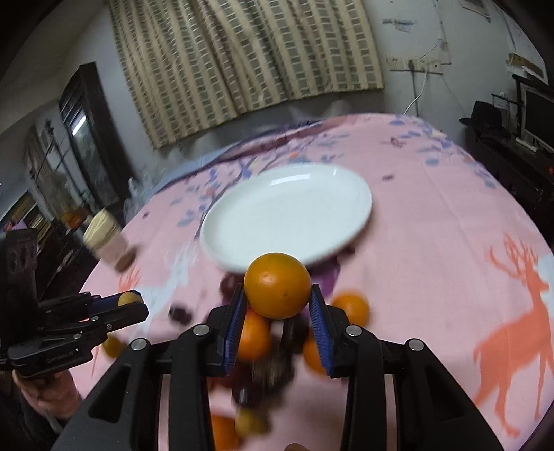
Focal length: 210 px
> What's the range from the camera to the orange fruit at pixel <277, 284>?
Depth: 10.4 cm.
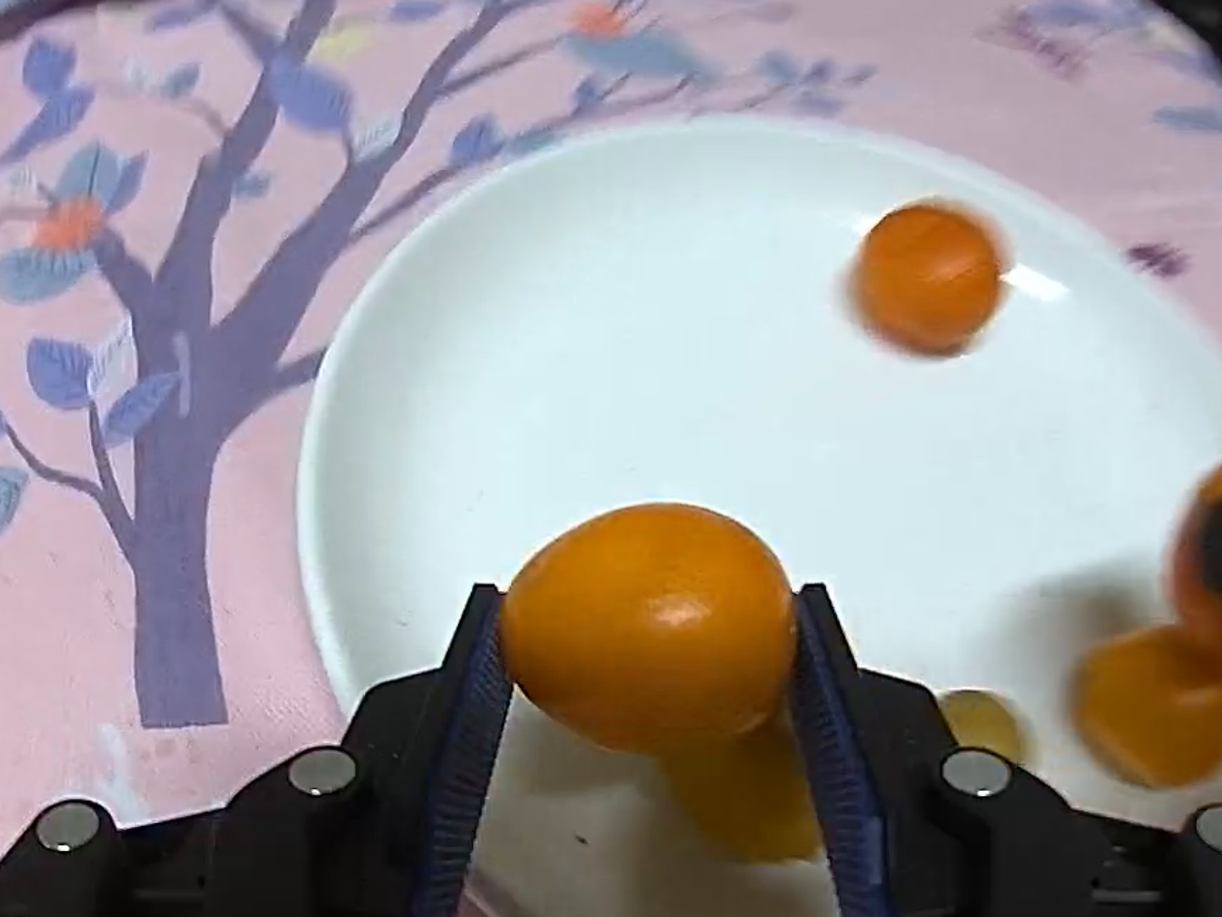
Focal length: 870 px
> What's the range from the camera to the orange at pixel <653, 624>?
Depth: 10.0 cm.
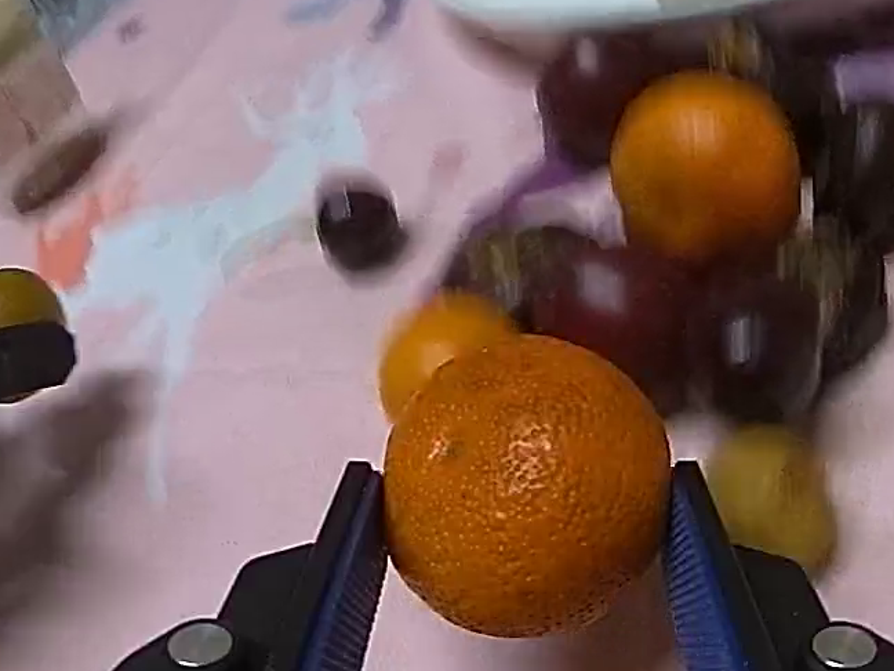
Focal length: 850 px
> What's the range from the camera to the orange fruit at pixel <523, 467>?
Depth: 10.5 cm.
